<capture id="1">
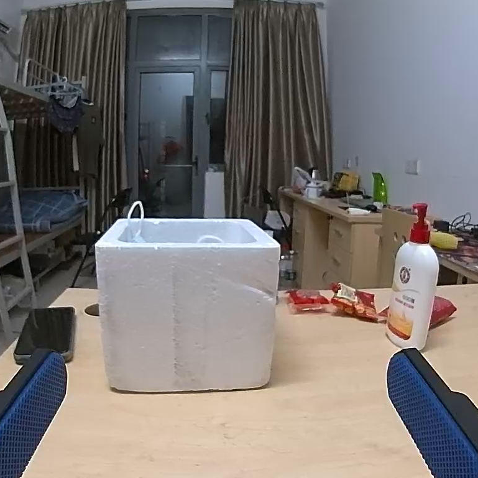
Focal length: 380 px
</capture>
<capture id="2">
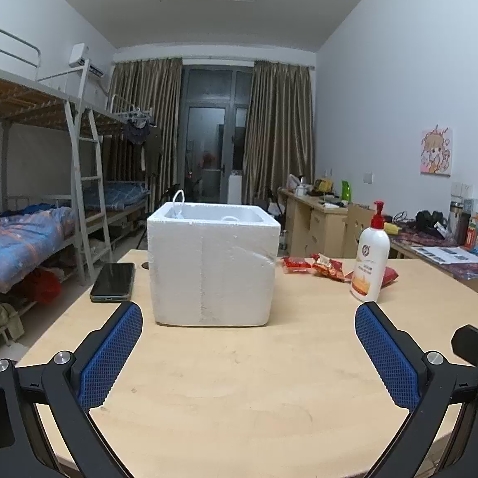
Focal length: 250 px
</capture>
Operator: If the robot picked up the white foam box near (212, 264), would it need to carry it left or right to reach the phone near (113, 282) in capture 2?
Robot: left
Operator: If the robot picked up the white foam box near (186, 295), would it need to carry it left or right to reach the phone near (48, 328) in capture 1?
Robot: left
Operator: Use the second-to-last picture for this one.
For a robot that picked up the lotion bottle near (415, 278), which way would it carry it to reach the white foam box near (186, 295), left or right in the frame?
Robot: left
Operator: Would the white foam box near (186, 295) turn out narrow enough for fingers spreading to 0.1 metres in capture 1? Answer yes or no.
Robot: no
